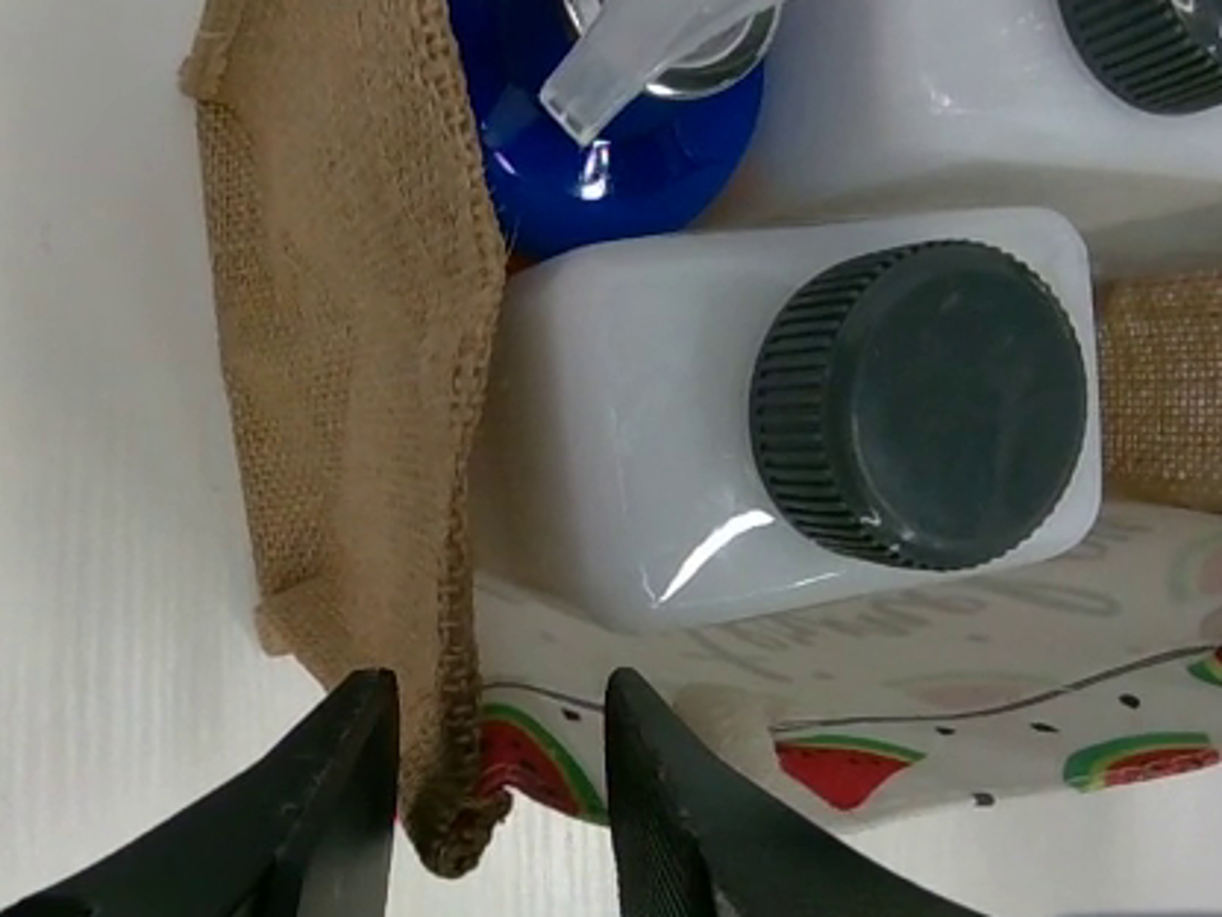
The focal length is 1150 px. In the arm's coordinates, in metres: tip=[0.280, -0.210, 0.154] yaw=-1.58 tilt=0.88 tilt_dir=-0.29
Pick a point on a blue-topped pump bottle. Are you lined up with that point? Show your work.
Blue-topped pump bottle: pixel (591, 77)
Spot straight below the gripper: (492, 699)
Gap right in the image ≈ -0.003 m
Gap up in the image ≈ 0.066 m
Image right, in the arm's axes = (cos(yaw), sin(yaw)) = (cos(-1.58), sin(-1.58)) = (-0.009, -1.000)
Image up, in the arm's axes = (-sin(yaw), cos(yaw)) = (1.000, -0.009)
Move = gap right · image right + gap up · image up = -0.003 · (-0.009, -1.000) + 0.066 · (1.000, -0.009) = (0.066, 0.002) m
Goal = tip + move = (0.280, -0.210) + (0.066, 0.002) = (0.346, -0.208) m
Distance to move = √(0.066² + 0.002²) = 0.066 m
Lined up (within 0.02 m)? 0.066 ≥ 0.02, so no
